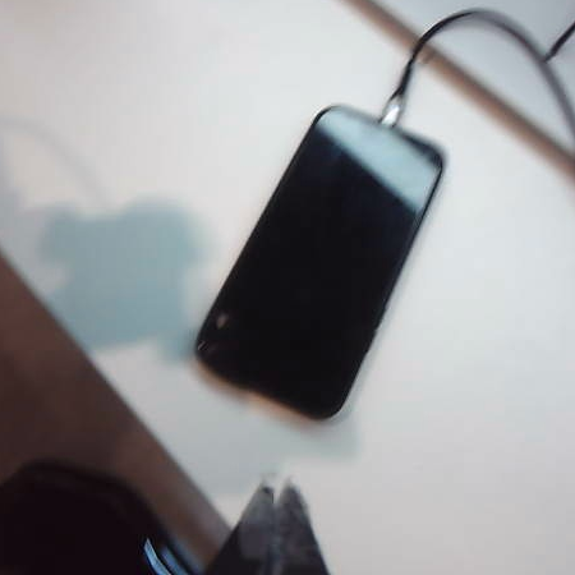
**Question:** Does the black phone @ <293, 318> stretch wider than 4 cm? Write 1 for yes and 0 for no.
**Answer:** 1

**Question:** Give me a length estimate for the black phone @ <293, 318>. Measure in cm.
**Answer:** 16.5 cm

